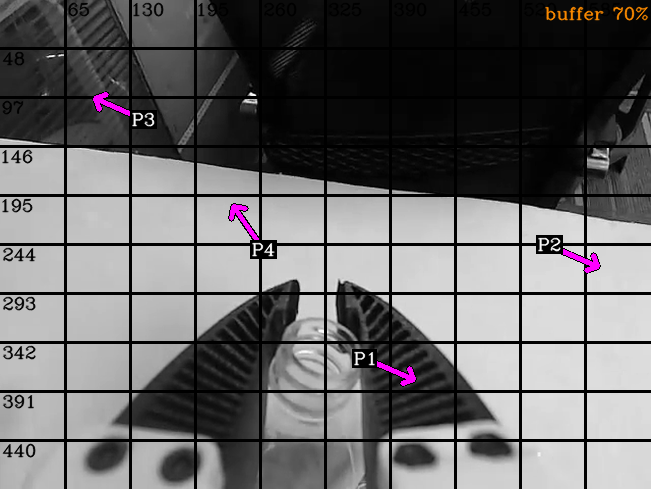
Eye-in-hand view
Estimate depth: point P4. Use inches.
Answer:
around 18.2 inches
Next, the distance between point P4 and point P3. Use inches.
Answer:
around 29.2 inches
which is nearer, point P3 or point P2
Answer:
point P2
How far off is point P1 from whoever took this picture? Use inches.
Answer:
around 3.9 inches
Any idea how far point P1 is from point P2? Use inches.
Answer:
around 14.2 inches
